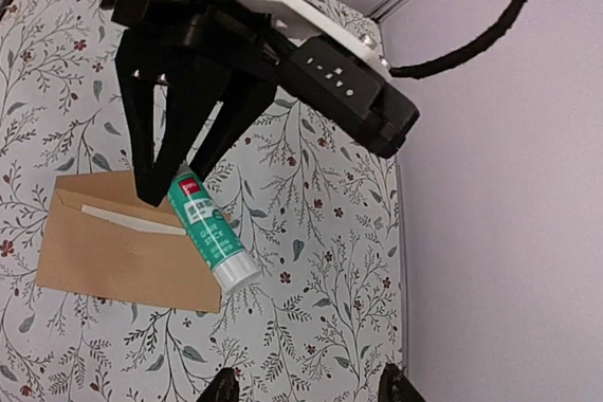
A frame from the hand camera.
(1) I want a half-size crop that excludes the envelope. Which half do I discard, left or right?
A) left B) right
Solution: A
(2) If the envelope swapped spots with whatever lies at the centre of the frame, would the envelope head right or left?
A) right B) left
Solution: A
